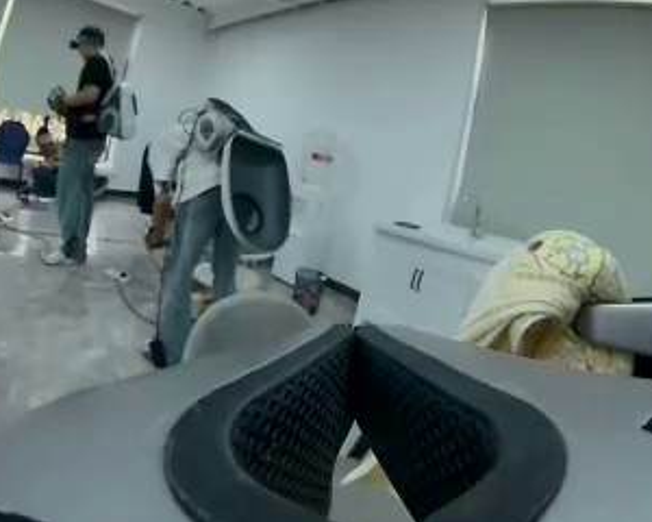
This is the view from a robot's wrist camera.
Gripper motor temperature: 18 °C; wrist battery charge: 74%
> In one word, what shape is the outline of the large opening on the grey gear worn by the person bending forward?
Oval
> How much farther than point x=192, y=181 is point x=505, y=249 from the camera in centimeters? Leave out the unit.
47
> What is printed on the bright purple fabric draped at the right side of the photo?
The fabric is yellow, not purple, and it has a cartoon character on it.
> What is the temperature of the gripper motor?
18 °C
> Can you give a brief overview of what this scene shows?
It is a bright indoor room with pale walls and a shiny floor, where a few people are busy and two of them wear bulky gear on their backs. A counter with a sink stands along the wall, and a yellow cloth-like item is draped at the right. Dark gripper jaws with a textured inner surface fill the bottom of the view.
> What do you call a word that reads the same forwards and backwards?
A palindrome
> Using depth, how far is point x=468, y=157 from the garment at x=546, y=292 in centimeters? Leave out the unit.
221
